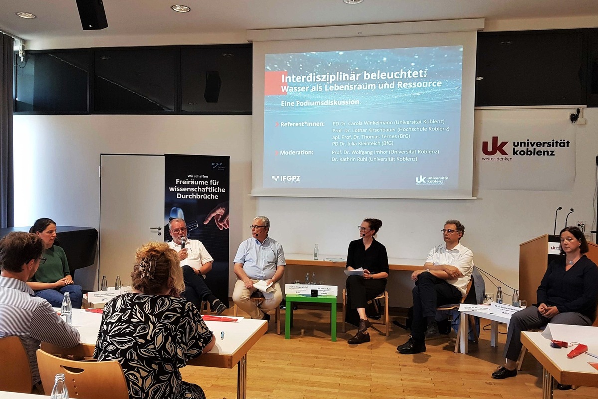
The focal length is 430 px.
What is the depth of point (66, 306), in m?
2.379
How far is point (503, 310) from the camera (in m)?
3.576
